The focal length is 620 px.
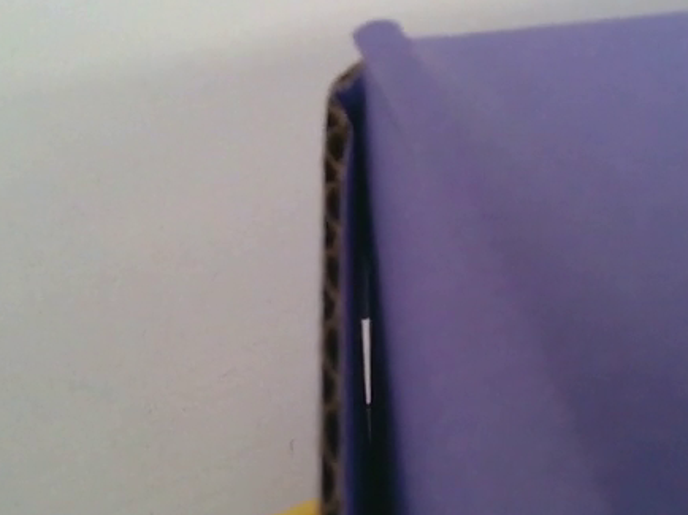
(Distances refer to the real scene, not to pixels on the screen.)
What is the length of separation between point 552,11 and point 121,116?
0.358ft

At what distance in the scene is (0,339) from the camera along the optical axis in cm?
12.9

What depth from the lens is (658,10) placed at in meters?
0.161

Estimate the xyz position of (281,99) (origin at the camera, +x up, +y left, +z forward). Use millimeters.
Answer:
(37, 14, 148)

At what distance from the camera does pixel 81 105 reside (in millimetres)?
145

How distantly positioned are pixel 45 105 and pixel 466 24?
10.1 cm

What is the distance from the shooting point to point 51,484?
0.121 meters

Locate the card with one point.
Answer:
(633, 314)

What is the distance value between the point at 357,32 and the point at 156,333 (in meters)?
0.086

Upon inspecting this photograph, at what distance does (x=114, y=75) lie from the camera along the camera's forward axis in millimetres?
147

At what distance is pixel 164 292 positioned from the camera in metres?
0.133

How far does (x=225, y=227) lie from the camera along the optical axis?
5.43 inches

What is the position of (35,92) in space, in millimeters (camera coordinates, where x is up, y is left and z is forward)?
(37, 69, 145)

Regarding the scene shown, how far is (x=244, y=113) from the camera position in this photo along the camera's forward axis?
0.480ft

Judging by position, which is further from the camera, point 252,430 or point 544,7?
point 544,7

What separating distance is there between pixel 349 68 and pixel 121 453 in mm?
99

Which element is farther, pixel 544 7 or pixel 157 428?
pixel 544 7
